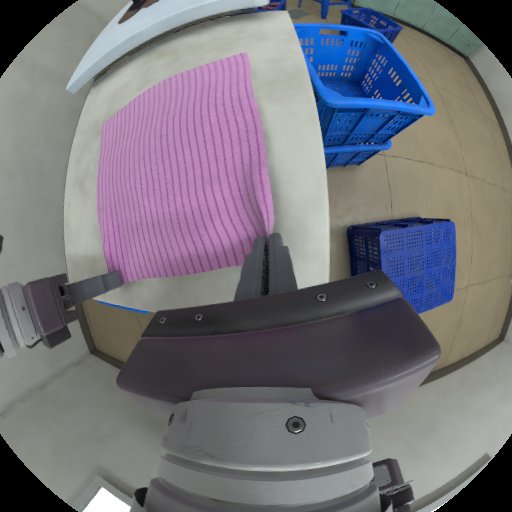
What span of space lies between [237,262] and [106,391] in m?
1.640

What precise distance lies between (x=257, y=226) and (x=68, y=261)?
44.0 cm

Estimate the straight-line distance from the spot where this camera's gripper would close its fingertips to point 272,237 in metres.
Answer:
0.017

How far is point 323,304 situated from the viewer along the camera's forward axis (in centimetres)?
6.2

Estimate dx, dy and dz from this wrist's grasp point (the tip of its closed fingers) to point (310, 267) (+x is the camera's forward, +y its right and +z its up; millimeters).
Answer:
(16, 47, -23)

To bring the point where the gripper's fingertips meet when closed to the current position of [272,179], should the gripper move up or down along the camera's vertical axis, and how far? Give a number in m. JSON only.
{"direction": "up", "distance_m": 0.074}

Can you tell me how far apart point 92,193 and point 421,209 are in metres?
1.328

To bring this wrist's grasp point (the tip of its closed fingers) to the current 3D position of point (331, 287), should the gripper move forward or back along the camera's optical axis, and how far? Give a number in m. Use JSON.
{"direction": "back", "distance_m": 0.116}

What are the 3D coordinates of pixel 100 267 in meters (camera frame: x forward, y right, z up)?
(0.254, -0.277, -0.020)

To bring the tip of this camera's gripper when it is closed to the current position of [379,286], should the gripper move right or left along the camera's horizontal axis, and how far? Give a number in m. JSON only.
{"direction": "right", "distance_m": 0.033}

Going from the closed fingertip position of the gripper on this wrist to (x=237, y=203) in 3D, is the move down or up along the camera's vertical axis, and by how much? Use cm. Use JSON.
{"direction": "up", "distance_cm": 4.8}

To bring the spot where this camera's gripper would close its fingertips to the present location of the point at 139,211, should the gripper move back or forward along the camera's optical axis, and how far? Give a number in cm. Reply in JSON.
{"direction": "forward", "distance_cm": 3.9}

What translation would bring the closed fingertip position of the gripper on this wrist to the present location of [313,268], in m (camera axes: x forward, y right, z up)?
(0.016, 0.050, -0.024)

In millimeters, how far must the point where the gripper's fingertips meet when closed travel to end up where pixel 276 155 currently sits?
104

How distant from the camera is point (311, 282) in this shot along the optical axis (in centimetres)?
20.3

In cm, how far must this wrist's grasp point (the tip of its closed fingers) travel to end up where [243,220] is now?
4.3

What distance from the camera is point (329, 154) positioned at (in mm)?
578

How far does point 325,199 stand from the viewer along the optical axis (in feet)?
0.620

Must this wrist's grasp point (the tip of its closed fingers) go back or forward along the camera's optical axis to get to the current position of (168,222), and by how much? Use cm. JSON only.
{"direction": "forward", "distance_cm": 3.4}

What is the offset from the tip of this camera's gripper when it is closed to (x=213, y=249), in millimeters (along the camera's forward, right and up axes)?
(29, -63, -2)
